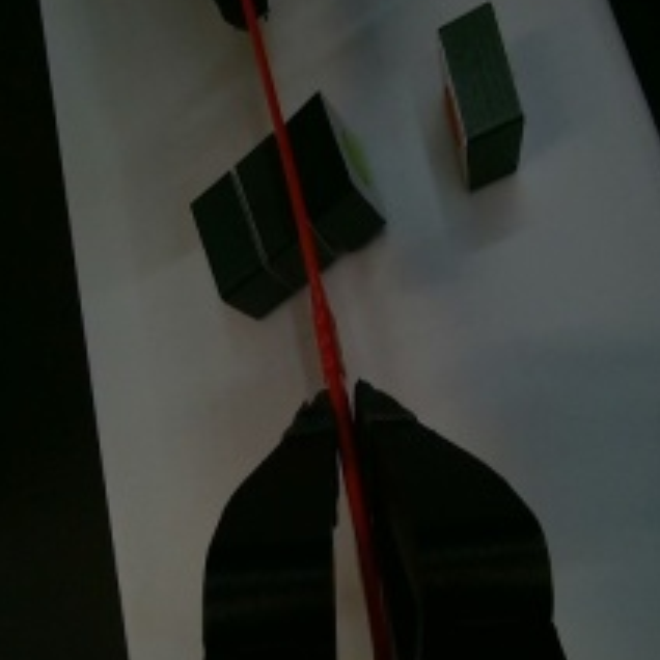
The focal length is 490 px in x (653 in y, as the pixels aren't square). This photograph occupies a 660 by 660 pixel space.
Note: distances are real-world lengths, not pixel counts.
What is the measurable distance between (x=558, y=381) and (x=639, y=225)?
0.06 meters

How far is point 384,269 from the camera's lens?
0.745 ft

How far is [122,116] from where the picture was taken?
286 mm

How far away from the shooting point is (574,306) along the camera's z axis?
0.665 ft

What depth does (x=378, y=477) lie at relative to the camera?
0.10 metres

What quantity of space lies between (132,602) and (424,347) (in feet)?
0.56

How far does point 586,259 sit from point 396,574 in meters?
0.15

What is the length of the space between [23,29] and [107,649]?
11.64 inches

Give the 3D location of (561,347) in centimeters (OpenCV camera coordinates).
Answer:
(9.7, 0.5, 20.1)

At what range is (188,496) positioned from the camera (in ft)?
0.78

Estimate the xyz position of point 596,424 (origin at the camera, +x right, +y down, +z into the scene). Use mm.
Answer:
(107, 29, 193)

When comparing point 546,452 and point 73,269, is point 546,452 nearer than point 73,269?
Yes

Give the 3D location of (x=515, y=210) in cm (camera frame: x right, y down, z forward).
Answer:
(8.2, -4.0, 21.6)

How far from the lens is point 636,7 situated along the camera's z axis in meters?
0.22

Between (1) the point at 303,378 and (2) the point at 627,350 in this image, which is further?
(1) the point at 303,378

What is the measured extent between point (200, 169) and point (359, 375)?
0.404 feet

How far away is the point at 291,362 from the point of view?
233mm

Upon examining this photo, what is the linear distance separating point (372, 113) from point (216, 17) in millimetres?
106

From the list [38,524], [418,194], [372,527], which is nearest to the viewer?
[372,527]

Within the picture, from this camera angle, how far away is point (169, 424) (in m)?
0.25

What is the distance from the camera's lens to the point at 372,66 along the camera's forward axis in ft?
0.81

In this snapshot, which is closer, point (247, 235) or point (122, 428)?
point (247, 235)

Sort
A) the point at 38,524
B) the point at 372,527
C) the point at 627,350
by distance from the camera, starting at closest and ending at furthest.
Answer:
the point at 372,527, the point at 627,350, the point at 38,524
